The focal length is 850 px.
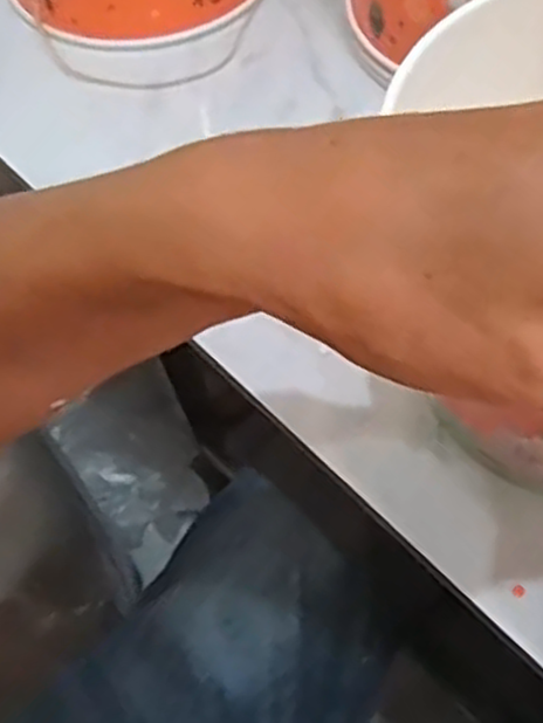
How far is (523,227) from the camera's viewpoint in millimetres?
160

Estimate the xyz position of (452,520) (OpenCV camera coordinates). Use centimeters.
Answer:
(7.4, 6.3, 33.3)

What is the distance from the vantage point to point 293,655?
1.491 feet

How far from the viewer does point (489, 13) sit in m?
0.28

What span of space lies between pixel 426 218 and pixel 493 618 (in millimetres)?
200

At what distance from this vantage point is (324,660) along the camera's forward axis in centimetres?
46.4

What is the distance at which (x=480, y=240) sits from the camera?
16.3 centimetres

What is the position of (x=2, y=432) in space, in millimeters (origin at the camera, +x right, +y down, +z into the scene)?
(-87, 23, 298)

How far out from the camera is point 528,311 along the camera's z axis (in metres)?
0.17

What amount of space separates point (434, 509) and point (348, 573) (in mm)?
139

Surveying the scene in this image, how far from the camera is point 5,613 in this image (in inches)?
25.40

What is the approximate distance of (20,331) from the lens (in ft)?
0.79

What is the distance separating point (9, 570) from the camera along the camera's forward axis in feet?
2.03

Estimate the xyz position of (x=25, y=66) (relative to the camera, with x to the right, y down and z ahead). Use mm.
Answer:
(-137, -170, 507)
